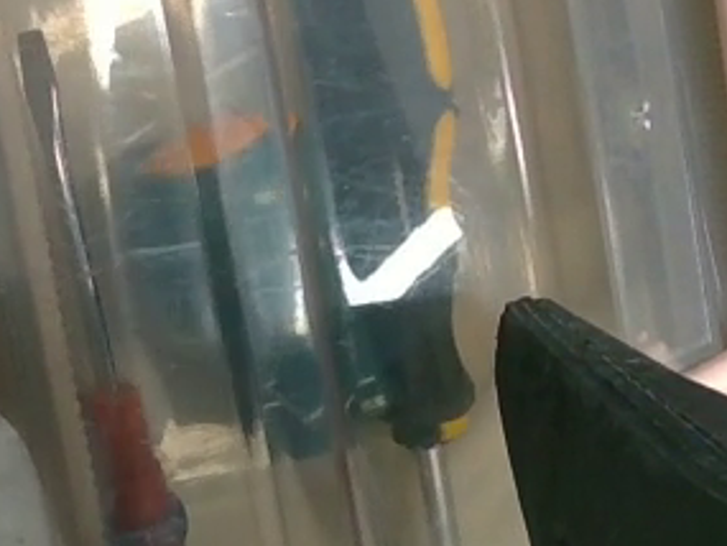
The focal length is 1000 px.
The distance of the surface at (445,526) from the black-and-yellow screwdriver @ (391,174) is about 2.2 inches.
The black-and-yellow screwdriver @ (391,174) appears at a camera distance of 6.1 inches.
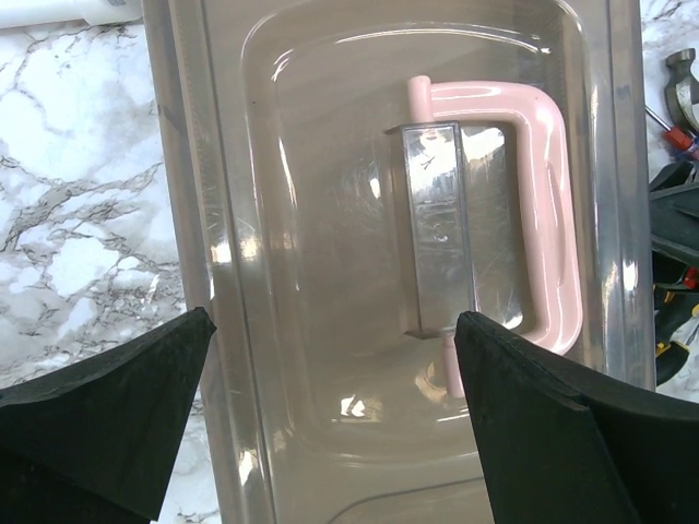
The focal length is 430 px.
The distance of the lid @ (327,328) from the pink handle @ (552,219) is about 3.8 inches.
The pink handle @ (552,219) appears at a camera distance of 6.6 inches.
